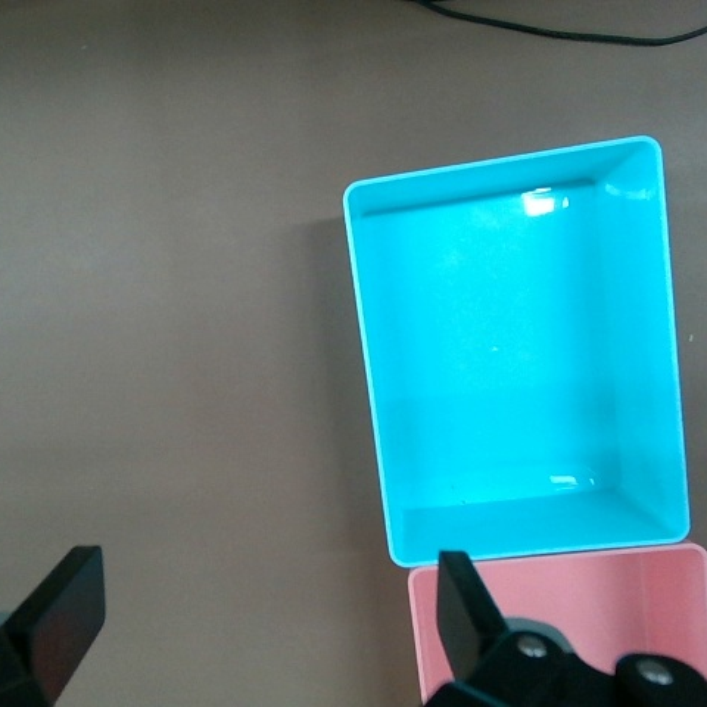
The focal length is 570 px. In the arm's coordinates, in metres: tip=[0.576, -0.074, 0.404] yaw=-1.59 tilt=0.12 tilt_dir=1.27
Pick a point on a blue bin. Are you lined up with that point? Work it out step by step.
Blue bin: at (371, 385)
Going straight down, the gripper lands at: (345, 381)
Gap right in the image ≈ 0.027 m
Gap up in the image ≈ 0.011 m
Image right, in the arm's axes = (cos(yaw), sin(yaw)) = (cos(-1.59), sin(-1.59)) = (-0.019, -1.000)
Image up, in the arm's axes = (-sin(yaw), cos(yaw)) = (1.000, -0.019)
Move = gap right × image right + gap up × image up = 0.027 × (-0.019, -1.000) + 0.011 × (1.000, -0.019) = (0.010, -0.027) m
Target = tip + move = (0.576, -0.074) + (0.010, -0.027) = (0.586, -0.101) m
Length of the move = √(0.010² + (-0.027)²) = 0.029 m
Lined up (within 0.02 m)? 0.029 ≥ 0.02, so no
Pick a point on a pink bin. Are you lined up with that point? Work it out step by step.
Pink bin: at (427, 648)
Going straight down, the gripper lands at: (345, 381)
Gap right in the image ≈ 0.078 m
Gap up in the image ≈ -0.246 m
Image right, in the arm's axes = (cos(yaw), sin(yaw)) = (cos(-1.59), sin(-1.59)) = (-0.019, -1.000)
Image up, in the arm's axes = (-sin(yaw), cos(yaw)) = (1.000, -0.019)
Move = gap right × image right + gap up × image up = 0.078 × (-0.019, -1.000) + (-0.246) × (1.000, -0.019) = (-0.247, -0.073) m
Target = tip + move = (0.576, -0.074) + (-0.247, -0.073) = (0.329, -0.147) m
Length of the move = √((-0.247)² + (-0.073)²) = 0.258 m
Lined up (within 0.02 m)? 0.258 ≥ 0.02, so no
